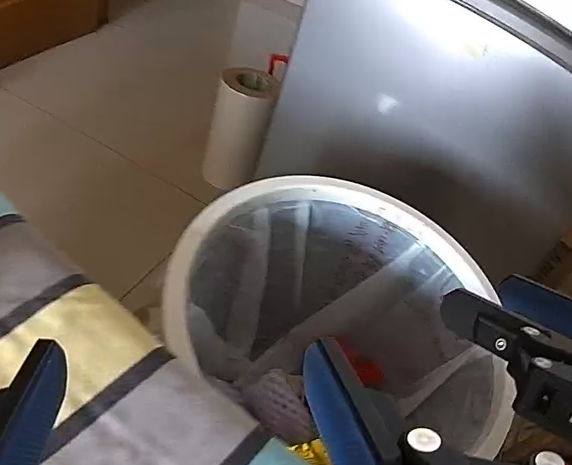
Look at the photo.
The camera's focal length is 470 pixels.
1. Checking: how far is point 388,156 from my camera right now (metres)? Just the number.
0.648
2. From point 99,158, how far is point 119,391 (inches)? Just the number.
37.0
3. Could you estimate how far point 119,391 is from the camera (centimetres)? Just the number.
15.9
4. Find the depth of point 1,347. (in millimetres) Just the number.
153
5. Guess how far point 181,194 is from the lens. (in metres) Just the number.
1.000
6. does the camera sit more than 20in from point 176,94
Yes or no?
yes
